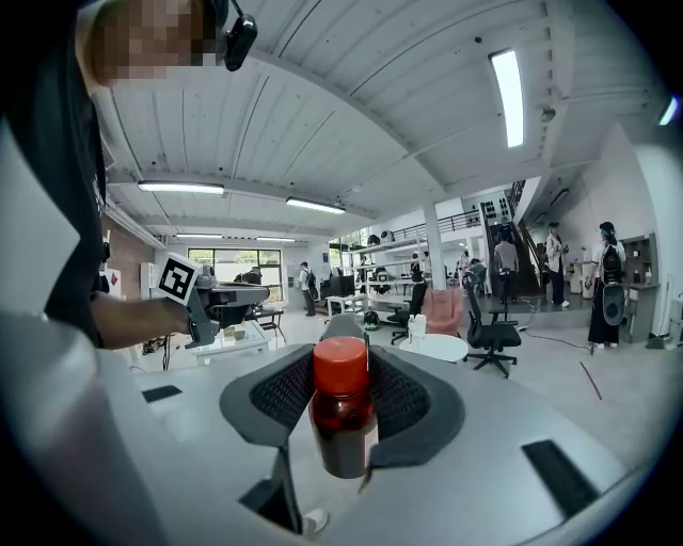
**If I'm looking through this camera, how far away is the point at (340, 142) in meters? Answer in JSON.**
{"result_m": 1.73}

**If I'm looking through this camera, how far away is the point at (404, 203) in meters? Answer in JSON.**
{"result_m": 3.55}

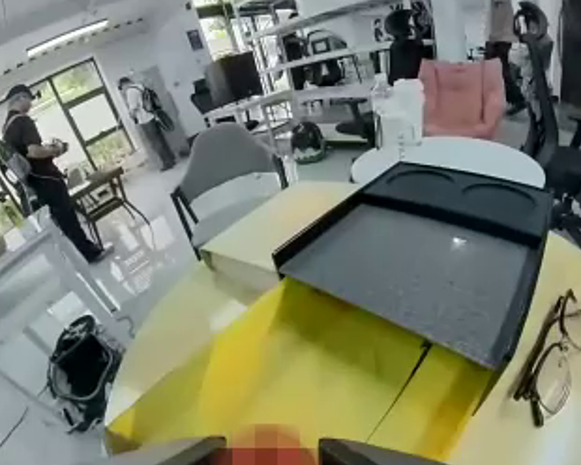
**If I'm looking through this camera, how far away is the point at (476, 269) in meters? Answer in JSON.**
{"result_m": 0.21}

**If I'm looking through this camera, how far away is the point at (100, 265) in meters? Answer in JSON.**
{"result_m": 2.51}

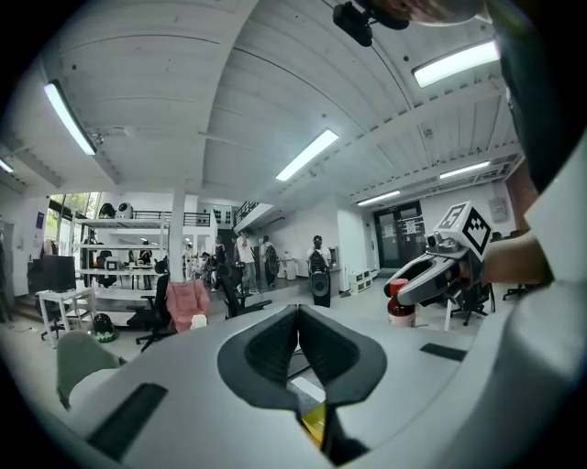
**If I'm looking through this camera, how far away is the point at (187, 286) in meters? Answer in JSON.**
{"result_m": 1.91}

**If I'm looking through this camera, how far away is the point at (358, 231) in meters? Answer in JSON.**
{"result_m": 4.29}

